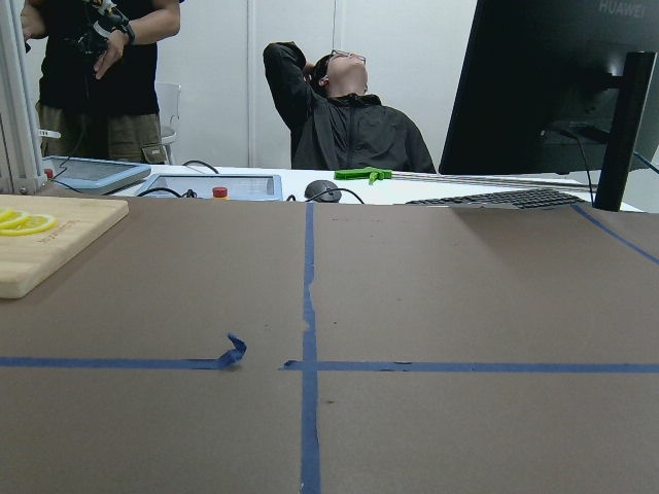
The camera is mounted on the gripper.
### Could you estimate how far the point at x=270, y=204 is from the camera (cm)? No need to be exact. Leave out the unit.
68

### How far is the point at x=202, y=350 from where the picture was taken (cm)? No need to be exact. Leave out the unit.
34

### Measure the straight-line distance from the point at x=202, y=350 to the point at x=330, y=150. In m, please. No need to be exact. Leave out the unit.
1.30

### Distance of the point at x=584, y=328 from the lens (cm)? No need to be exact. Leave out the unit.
40

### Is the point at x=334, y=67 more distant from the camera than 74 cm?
yes

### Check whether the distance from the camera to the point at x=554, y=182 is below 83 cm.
no

